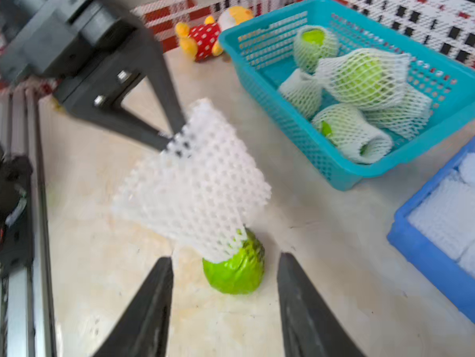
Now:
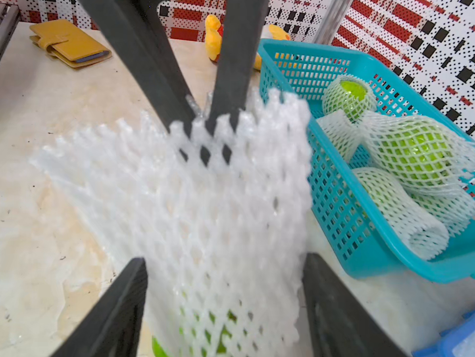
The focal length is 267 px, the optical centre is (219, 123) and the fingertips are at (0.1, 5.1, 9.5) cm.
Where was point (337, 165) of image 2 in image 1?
[296, 120]
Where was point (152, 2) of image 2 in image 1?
[121, 102]
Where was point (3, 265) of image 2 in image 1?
[105, 267]
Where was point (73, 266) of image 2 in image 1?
[146, 252]
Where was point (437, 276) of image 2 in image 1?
[373, 173]
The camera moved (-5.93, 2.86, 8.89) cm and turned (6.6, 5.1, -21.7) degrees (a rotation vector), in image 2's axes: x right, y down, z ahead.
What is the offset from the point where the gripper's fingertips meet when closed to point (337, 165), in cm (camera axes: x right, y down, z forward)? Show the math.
Match in image 1: (296, 120)
Lens distortion: small
Corrected for the turn = (296, 120) rotated by (-6.6, -5.1, 21.7) degrees = (262, 174)
Parallax in x = 262 - 337 = -75 px
Pixels from centre = 262 - 219 = 43 px
Depth = (focal length * move right - pixels from centre * move ahead) / parallax = (267 * (-5.93) - 43 * 8.89) / (-75) = (-1583.31 - 382.27) / (-75) = -1965.58 / (-75) = 26.2 cm
Right of the camera ~ 11.5 cm
Down from the camera ~ 3.8 cm
From the fingertips = (right, down, depth) - fingertips = (11.5, 3.8, 26.2) - (0.1, 5.1, 9.5) = (11.4, -1.3, 16.7) cm
Between the fingers? no
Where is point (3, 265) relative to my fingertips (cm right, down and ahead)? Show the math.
Match in image 1: (105, 267)
Lens distortion: small, but non-square pixels can throw off triangulation
Estimated depth ~ 22.2 cm
Right of the camera ~ -18.1 cm
Down from the camera ~ 11.1 cm
From the fingertips = (right, down, depth) - fingertips = (-18.1, 11.1, 22.2) - (0.1, 5.1, 9.5) = (-18.2, 6.0, 12.7) cm
Between the fingers? no
